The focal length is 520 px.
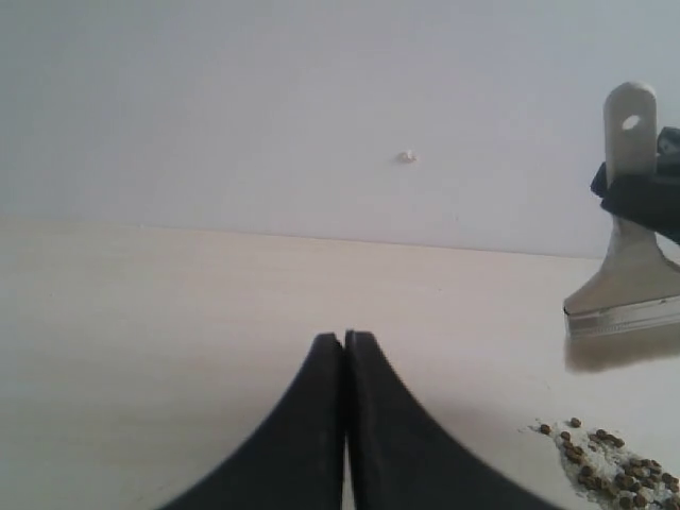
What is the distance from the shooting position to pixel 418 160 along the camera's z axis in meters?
0.659

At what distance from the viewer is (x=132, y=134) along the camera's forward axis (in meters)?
0.633

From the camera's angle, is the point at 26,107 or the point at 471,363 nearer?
the point at 471,363

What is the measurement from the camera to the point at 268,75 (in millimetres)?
609

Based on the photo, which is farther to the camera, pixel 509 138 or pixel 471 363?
pixel 509 138

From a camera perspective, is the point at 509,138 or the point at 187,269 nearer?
the point at 187,269

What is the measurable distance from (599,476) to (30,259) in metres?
0.569

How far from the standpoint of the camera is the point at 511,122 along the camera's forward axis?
0.642 m

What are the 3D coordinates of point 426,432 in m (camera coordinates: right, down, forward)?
(0.013, 0.029, 0.076)

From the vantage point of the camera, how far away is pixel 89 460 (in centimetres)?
33.7

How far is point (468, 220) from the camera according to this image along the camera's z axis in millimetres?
695

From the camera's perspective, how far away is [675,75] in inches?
24.59

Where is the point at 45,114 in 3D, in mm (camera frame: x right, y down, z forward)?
(-343, -137, 620)

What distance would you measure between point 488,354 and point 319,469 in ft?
1.475

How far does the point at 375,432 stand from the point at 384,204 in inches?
24.07

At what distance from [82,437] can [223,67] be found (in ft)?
1.353

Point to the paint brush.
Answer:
[629, 278]

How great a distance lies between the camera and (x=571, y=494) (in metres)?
0.346
